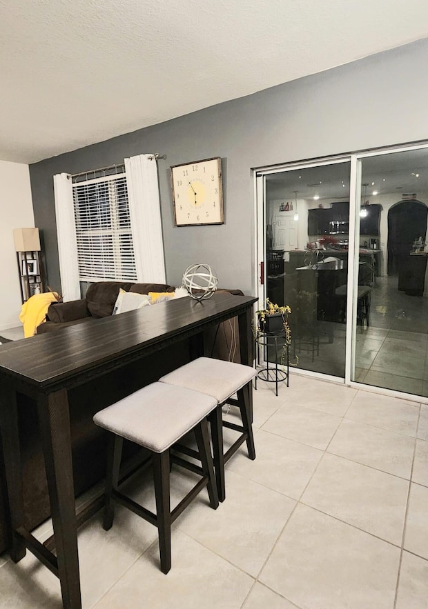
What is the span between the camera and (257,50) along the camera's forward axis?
2361 mm

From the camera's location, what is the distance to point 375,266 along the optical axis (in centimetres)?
287

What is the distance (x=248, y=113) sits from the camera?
10.2ft

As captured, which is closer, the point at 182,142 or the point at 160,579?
the point at 160,579

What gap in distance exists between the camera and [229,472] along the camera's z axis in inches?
79.5

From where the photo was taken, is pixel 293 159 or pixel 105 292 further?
pixel 105 292

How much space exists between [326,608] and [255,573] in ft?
0.94

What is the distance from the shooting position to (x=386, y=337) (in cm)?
303

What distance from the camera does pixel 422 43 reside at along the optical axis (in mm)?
2295

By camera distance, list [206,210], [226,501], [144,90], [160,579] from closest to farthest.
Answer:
[160,579] < [226,501] < [144,90] < [206,210]

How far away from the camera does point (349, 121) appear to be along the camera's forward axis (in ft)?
8.64

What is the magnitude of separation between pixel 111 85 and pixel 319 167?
6.22ft

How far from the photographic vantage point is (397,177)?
8.66 feet

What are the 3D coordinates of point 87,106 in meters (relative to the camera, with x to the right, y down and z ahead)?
(-1.21, -1.90, 3.23)

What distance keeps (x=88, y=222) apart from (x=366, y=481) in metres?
4.56

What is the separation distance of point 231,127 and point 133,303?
1989mm

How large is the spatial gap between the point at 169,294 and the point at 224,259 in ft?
2.20

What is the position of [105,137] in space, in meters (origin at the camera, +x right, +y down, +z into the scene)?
(-1.34, -2.08, 4.20)

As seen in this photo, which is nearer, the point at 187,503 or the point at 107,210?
the point at 187,503

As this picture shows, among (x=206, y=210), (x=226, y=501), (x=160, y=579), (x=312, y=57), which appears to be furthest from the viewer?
(x=206, y=210)

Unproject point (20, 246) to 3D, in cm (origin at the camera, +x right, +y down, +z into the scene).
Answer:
(-294, -88, 514)

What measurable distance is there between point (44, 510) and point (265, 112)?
3.30 metres

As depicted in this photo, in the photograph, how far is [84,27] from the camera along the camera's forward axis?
6.83 ft
